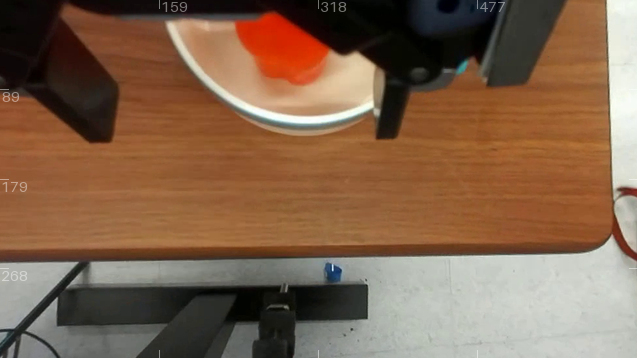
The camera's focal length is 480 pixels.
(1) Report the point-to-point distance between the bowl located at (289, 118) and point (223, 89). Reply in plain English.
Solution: They're about 3.1 centimetres apart.
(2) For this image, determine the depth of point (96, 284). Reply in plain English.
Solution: Roughly 94.0 centimetres.
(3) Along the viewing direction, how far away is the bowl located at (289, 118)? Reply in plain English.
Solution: Approximately 20.2 centimetres.
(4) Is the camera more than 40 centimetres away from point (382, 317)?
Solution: yes
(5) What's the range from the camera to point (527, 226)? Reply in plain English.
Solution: 27.4 centimetres, roughly.
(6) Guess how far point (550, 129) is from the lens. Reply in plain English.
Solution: Close to 27.8 centimetres.
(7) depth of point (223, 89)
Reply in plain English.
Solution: It's about 20.5 centimetres away.
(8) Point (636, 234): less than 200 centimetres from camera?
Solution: yes
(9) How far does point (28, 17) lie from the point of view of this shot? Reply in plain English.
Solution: 8.8 centimetres or so.
